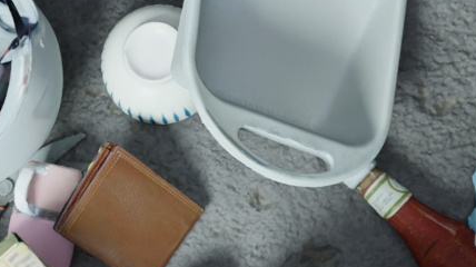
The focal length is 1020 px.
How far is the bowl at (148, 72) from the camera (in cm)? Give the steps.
Endpoints: (152, 5), (152, 124)
Actual size ≈ 11.5 cm
Size in the image = 124 - 5 = 119 px
Distance = focal length * actual size / size in the image = 1020 * 11.5 / 119 = 98.6 cm
